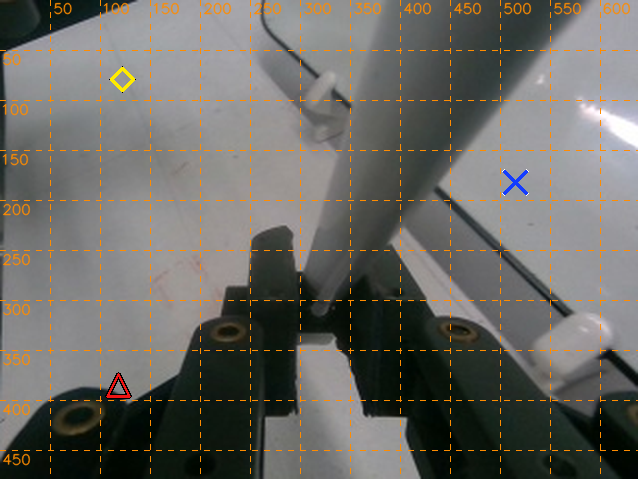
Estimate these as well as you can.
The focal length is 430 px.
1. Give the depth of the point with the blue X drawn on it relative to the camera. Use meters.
0.162 meters
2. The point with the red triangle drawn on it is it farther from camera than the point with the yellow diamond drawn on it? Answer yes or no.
no
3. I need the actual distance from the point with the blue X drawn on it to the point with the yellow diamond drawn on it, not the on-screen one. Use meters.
0.315 meters
